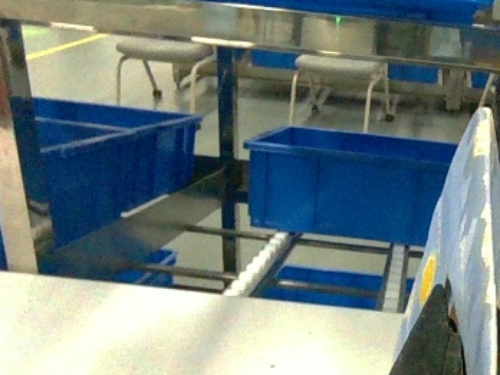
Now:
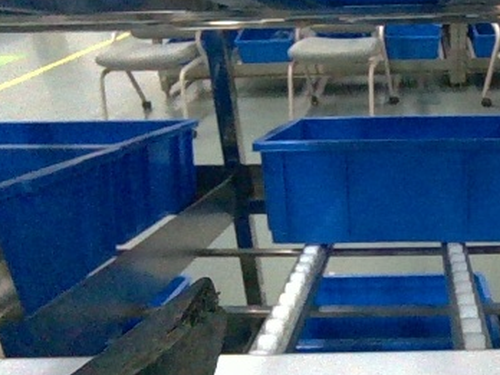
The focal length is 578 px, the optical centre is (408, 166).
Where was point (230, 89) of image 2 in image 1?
[233, 93]
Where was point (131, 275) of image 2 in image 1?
[128, 237]
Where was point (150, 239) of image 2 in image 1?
[148, 210]
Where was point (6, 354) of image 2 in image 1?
[40, 271]
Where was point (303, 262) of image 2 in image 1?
[272, 243]
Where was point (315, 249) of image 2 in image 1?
[284, 235]
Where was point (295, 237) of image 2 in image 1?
[269, 224]
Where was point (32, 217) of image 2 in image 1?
[64, 178]
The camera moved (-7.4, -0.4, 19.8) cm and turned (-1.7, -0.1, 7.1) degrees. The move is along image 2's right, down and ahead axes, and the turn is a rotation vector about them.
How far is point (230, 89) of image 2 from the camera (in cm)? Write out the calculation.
Match in image 1: (233, 93)
Lens distortion: small
Without the rotation = (233, 93) rotated by (1.7, 0.1, -7.1) degrees = (225, 98)
Shift in y = 98 − 89 = 9 px, too small to triangulate
Depth by eye ≈ 117.1 cm
